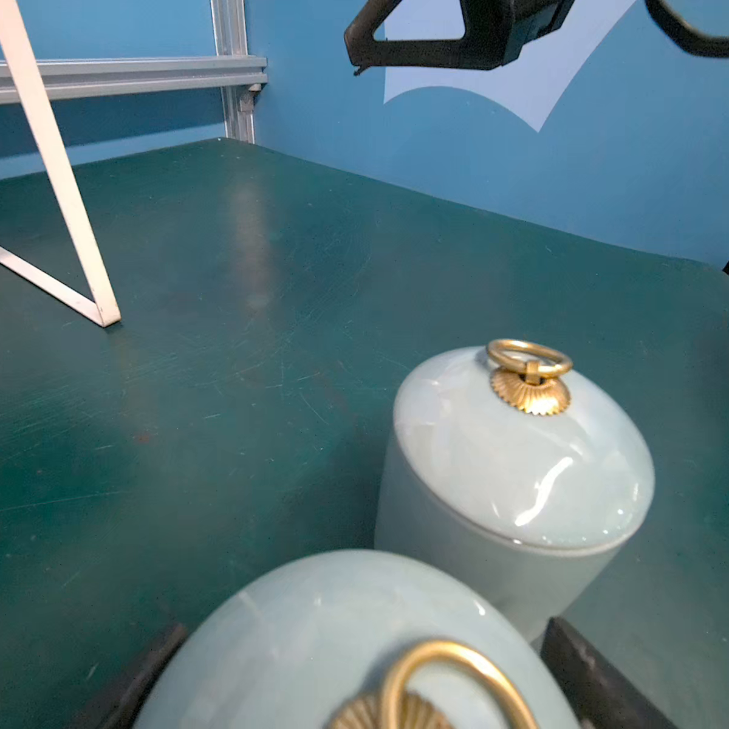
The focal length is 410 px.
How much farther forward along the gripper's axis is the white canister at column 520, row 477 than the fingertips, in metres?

0.020 m.

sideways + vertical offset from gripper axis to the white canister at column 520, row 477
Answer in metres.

Right by 0.038 m; up by 0.025 m.

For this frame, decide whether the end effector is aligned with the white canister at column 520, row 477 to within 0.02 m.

No.

